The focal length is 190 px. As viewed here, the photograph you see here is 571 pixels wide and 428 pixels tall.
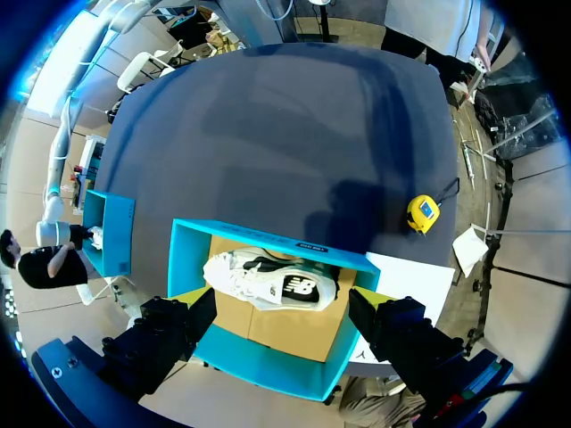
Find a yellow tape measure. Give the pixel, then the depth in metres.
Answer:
(423, 212), 0.297 metres

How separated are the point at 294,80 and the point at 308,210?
1.226 feet

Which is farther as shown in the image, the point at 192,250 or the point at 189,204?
the point at 189,204

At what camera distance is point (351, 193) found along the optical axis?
38.4cm

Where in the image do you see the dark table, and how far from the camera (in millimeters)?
(295, 125), 421 millimeters

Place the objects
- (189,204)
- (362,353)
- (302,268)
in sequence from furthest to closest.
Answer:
(189,204) > (362,353) > (302,268)

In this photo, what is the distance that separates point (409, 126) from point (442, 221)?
0.246 metres

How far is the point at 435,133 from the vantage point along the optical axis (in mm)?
332

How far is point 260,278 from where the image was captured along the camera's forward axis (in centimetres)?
32.1

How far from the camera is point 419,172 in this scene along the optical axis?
1.134 ft

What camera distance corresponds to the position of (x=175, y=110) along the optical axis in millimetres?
536

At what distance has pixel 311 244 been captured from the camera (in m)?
0.368

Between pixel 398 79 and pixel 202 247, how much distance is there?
711 mm

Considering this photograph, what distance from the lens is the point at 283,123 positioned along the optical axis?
0.429m

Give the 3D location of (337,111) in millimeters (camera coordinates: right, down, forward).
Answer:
(132, -262, 398)

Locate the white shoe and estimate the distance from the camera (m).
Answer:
(271, 280), 0.312 m

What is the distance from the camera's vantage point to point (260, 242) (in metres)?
0.283

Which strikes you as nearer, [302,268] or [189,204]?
[302,268]

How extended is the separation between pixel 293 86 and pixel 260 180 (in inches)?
11.26

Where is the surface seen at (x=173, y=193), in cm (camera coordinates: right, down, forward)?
(-33.6, -7.4, 50.3)
